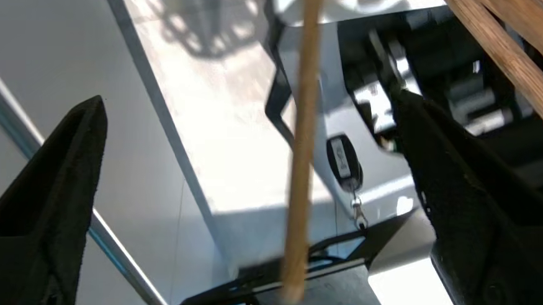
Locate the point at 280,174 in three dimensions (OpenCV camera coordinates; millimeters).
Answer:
(22, 66, 1235)

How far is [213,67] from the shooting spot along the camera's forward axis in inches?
35.04

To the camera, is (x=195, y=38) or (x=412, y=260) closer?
(x=412, y=260)

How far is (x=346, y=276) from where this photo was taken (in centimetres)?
35.5

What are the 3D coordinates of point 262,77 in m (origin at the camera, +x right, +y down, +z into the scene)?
(-0.026, -0.176, 0.939)

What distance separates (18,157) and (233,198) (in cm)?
89.8

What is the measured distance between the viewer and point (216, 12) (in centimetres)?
78.8

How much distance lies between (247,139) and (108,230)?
23.31 inches

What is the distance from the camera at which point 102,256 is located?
0.524m

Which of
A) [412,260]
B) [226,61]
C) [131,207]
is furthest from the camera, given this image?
[226,61]

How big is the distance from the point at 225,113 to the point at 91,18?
0.464m

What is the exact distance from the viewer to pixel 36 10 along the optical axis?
44.2cm

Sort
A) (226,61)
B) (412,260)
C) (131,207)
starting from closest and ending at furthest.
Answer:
(412,260), (131,207), (226,61)

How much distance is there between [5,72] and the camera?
376 mm

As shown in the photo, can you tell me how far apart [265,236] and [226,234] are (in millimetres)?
126

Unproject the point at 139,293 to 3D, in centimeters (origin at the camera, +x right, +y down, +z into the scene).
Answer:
(-21.2, 22.5, 62.9)

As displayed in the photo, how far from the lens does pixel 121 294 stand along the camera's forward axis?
0.570 meters

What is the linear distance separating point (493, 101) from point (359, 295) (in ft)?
1.606

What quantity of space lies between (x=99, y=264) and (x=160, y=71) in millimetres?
489

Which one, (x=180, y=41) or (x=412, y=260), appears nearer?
(x=412, y=260)

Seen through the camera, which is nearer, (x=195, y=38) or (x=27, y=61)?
(x=27, y=61)

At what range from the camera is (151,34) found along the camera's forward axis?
801 millimetres

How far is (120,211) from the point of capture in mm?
601
